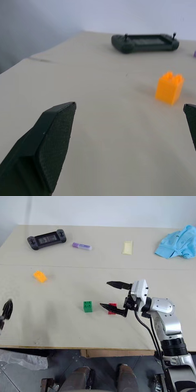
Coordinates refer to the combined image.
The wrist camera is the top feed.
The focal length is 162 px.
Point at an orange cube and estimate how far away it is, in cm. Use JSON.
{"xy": [169, 86], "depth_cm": 24.7}
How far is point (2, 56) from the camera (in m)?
0.869
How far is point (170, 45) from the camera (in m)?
0.493
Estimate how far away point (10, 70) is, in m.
0.330
